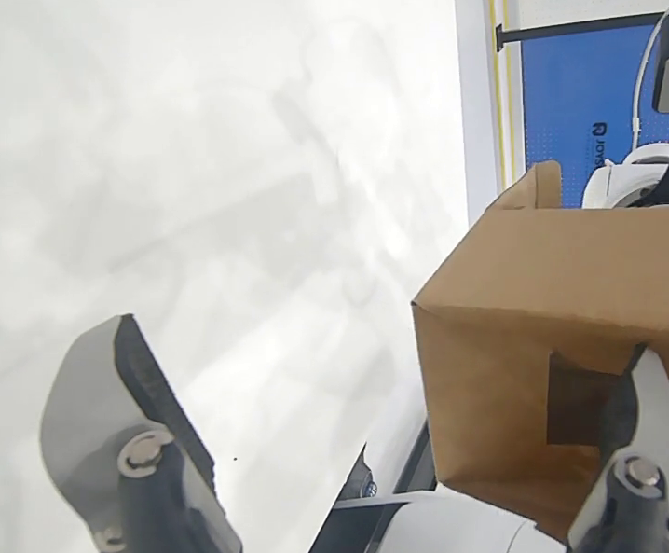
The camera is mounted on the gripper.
The range from the camera to the small square cut-out at <576, 407> is 13 cm.
Pixel <308, 370> has a depth from the camera of 39 cm.
Seen from the camera, of pixel <341, 499> and pixel <657, 259> the further one is pixel <341, 499>.
From where the picture was taken, pixel <615, 24> is about 236 cm away.
When pixel <553, 400> and pixel <609, 82> are compared by distance to the camera, the closer is pixel <553, 400>.
In the real scene, pixel <657, 259> and the small square cut-out at <576, 407> are separated by 5 cm, point to point.
